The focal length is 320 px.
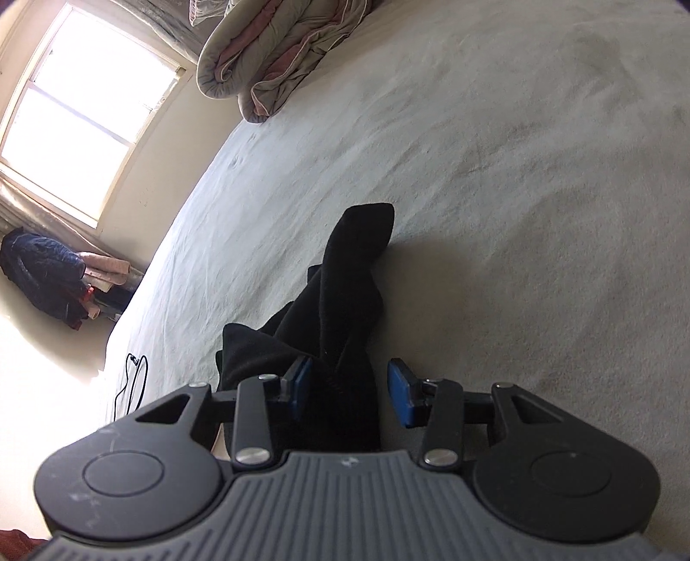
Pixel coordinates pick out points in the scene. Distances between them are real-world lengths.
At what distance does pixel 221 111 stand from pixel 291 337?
222.2 centimetres

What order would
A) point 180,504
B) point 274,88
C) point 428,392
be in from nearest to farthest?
point 180,504
point 428,392
point 274,88

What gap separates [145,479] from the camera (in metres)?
0.043

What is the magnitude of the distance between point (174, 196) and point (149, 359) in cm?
185.5

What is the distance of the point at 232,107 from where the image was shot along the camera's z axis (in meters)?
1.836

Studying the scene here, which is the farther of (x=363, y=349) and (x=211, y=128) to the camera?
(x=211, y=128)

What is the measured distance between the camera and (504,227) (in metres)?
0.140

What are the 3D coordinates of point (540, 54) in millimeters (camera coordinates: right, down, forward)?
(141, -169, 155)

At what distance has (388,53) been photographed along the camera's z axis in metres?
0.335

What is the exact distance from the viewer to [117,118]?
162.0cm

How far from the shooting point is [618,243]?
0.095 meters

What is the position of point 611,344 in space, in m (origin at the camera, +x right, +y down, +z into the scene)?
(0.095, 0.021, 0.085)

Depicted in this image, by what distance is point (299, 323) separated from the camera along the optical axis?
16.4cm

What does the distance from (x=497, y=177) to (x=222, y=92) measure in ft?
2.274

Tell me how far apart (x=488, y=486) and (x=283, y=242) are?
0.280m

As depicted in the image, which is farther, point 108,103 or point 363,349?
point 108,103

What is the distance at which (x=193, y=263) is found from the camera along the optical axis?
1.844 ft

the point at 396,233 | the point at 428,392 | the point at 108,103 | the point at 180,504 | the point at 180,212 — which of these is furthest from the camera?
the point at 108,103

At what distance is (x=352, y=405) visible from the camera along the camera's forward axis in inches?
4.99

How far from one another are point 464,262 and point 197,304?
39.7cm

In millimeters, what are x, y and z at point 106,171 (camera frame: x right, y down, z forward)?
(-1787, -858, 1766)

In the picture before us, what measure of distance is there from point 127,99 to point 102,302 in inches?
59.64

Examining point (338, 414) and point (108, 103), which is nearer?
point (338, 414)
